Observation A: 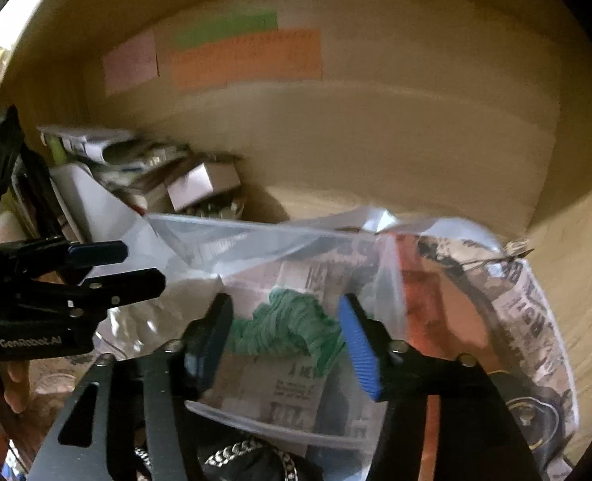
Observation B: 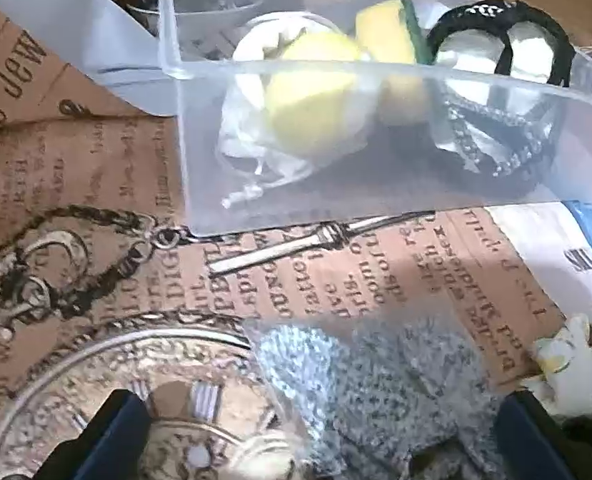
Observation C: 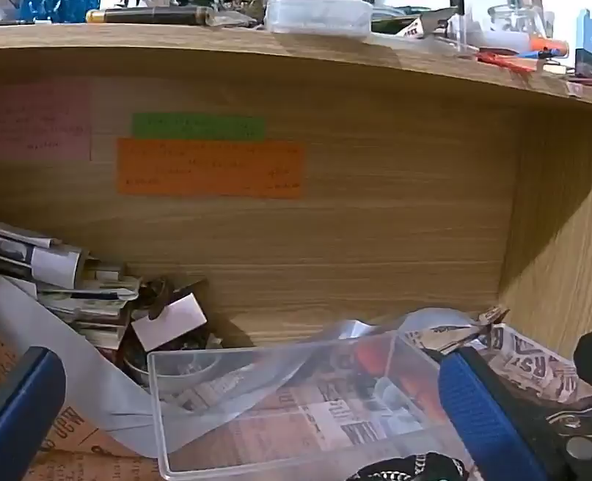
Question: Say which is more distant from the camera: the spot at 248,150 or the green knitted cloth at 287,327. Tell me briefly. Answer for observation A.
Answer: I'd go with the spot at 248,150.

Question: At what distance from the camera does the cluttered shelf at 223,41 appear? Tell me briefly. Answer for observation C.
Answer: I'd estimate 25.2 centimeters.

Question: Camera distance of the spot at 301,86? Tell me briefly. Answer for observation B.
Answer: The camera is 13.1 centimeters from the spot at 301,86.

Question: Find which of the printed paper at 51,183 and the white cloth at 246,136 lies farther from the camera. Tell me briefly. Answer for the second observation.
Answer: The printed paper is the farther one.

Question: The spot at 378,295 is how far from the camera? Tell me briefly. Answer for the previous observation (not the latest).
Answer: About 16.7 centimeters from the camera.

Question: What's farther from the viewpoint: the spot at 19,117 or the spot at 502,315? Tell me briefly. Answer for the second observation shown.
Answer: That would be the spot at 19,117.

